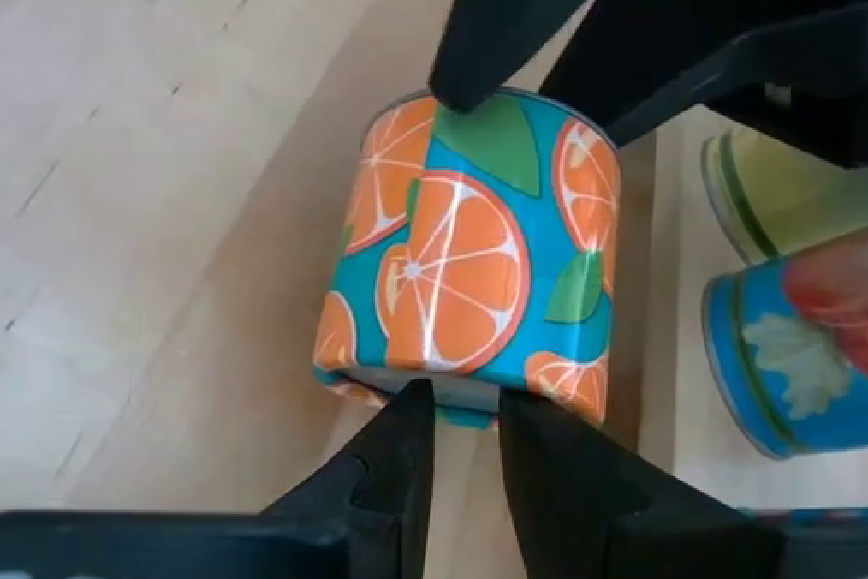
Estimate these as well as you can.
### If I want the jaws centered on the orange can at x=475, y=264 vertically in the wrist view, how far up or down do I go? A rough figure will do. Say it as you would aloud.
Up by twenty-nine millimetres.

